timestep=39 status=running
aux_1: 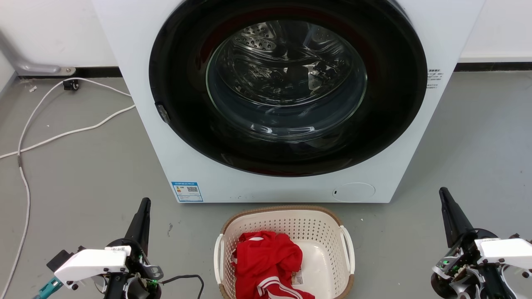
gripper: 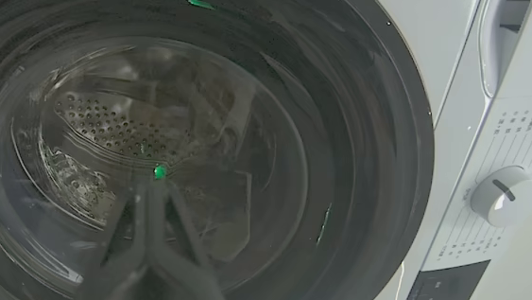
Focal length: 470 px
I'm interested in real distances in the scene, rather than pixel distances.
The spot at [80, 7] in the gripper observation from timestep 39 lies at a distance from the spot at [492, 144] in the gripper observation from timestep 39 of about 386mm.
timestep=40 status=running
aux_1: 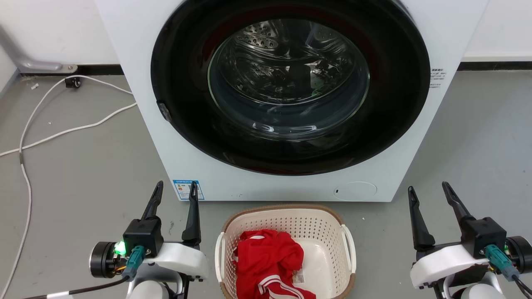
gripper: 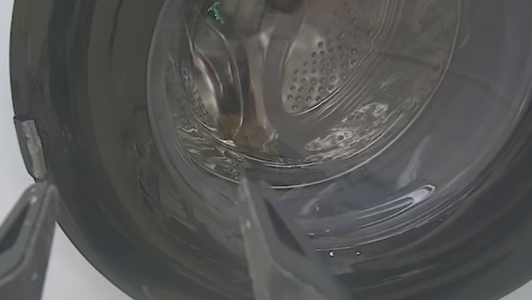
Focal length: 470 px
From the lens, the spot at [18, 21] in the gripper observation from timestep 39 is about 308mm away.
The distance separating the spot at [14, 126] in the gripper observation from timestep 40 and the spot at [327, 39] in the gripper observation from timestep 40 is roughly 279mm.
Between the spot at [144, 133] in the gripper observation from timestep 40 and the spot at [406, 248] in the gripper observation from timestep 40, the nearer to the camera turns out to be the spot at [144, 133] in the gripper observation from timestep 40.
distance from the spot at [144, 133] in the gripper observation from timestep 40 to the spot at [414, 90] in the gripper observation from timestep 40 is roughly 254mm
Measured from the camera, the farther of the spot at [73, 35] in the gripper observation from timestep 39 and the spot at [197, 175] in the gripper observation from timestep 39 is the spot at [197, 175] in the gripper observation from timestep 39.
